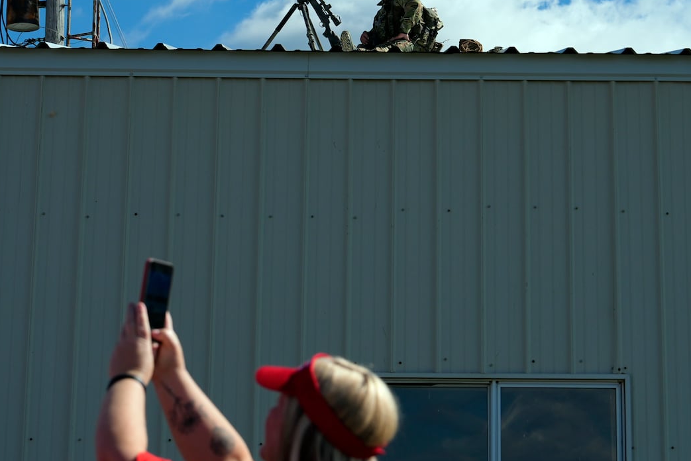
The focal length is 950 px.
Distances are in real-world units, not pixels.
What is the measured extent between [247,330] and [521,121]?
202 cm

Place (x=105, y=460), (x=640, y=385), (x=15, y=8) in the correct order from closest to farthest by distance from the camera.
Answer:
(x=105, y=460), (x=640, y=385), (x=15, y=8)

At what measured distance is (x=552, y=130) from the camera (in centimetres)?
562

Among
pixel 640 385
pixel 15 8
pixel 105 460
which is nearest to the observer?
pixel 105 460

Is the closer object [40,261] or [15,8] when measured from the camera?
[40,261]

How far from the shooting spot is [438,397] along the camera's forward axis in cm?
534

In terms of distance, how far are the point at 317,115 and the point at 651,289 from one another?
7.12 ft

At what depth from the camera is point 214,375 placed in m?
5.29

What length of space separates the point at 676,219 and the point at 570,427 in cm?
135

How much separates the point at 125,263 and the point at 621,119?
9.86 ft

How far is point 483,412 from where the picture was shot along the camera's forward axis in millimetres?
5339

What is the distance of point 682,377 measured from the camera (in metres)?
5.34

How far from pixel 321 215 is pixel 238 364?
97 centimetres

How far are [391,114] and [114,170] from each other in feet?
5.42

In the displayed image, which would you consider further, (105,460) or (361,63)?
(361,63)

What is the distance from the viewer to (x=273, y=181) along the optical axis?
5.54 m

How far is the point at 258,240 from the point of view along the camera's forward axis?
5470 mm

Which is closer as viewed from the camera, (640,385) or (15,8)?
(640,385)

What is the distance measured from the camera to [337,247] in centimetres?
545

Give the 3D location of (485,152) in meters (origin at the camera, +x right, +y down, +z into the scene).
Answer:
(0.82, -0.46, 5.59)

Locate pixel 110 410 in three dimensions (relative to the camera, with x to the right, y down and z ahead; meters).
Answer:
(-0.50, 0.38, 2.01)

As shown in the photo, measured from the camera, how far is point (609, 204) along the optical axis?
554 centimetres

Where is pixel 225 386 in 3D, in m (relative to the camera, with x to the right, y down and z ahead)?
(-0.67, 0.87, 5.27)
